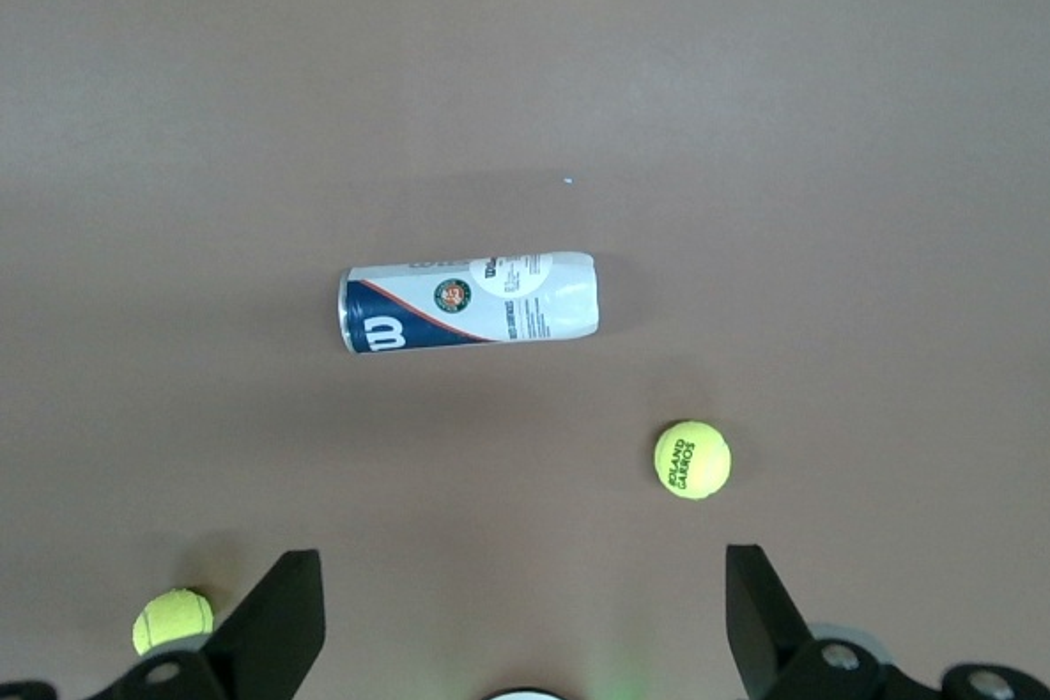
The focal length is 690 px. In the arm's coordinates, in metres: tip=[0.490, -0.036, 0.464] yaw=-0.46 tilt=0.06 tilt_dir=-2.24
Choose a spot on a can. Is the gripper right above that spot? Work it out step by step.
Can: pixel (525, 296)
Going straight down, the gripper lands at: (558, 296)
Gap right in the picture ≈ -0.026 m
Gap up in the picture ≈ 0.001 m
Picture right, in the arm's axes = (cos(yaw), sin(yaw)) = (cos(-0.46), sin(-0.46)) = (0.896, -0.444)
Picture up, in the arm's axes = (-sin(yaw), cos(yaw)) = (0.444, 0.896)
Move = gap right · picture right + gap up · picture up = -0.026 · (0.896, -0.444) + 0.001 · (0.444, 0.896) = (-0.023, 0.012) m
New position = tip + move = (0.490, -0.036) + (-0.023, 0.012) = (0.467, -0.024) m
Distance to move = √((-0.023)² + 0.012²) = 0.026 m
Lined up (within 0.02 m)? 0.026 ≥ 0.02, so no
